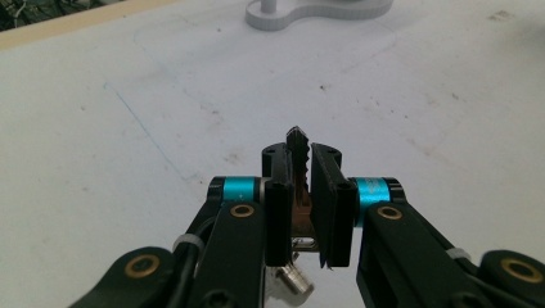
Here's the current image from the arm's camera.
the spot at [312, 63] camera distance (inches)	12.5
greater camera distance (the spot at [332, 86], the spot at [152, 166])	spot at [332, 86]
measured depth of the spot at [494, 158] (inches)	10.0
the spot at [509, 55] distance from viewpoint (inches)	14.1
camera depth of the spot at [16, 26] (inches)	46.6
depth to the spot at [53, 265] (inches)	6.9
